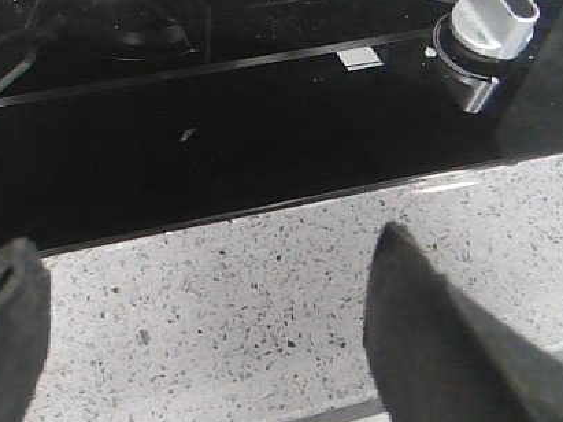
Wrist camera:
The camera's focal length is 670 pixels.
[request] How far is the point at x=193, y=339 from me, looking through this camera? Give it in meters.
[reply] Approximately 0.271 m.
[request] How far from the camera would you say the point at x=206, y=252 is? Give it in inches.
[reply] Approximately 11.4 in.
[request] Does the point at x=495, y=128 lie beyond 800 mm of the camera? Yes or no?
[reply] No.
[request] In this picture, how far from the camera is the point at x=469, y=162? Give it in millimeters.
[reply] Approximately 326 mm.
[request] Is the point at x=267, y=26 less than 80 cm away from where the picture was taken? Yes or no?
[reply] Yes.
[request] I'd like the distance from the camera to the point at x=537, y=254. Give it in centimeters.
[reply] Approximately 30.8 cm.
